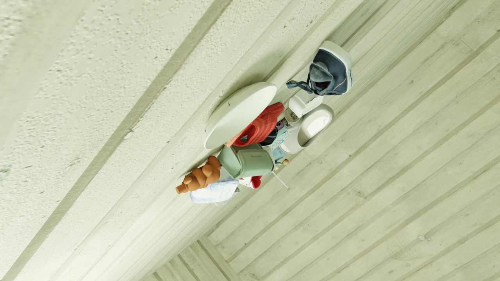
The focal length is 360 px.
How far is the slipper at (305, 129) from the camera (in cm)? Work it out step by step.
Opposite edges: (329, 107), (285, 152)
Physical size parallel to the image plane ~ 23.0 cm
Size in pixels = sqrt((329 - 285)**2 + (152 - 107)**2) = 63 px
Distance from the camera = focal length * physical size / size in pixels = 360 * 23.0 / 63 = 131.4 cm
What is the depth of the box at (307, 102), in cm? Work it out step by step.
Opposite edges: (297, 117), (323, 96)
Physical size parallel to the image plane ~ 10.1 cm
Size in pixels = sqrt((323 - 297)**2 + (117 - 96)**2) = 33 px
Distance from the camera = focal length * physical size / size in pixels = 360 * 10.1 / 33 = 110.2 cm
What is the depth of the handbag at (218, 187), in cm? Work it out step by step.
Opposite edges: (193, 202), (229, 174)
Physical size parallel to the image plane ~ 13.3 cm
Size in pixels = sqrt((229 - 193)**2 + (202 - 174)**2) = 46 px
Distance from the camera = focal length * physical size / size in pixels = 360 * 13.3 / 46 = 104.1 cm
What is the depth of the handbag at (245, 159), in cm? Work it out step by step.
Opposite edges: (220, 163), (271, 158)
Physical size parallel to the image plane ~ 13.7 cm
Size in pixels = sqrt((271 - 220)**2 + (163 - 158)**2) = 51 px
Distance from the camera = focal length * physical size / size in pixels = 360 * 13.7 / 51 = 96.7 cm
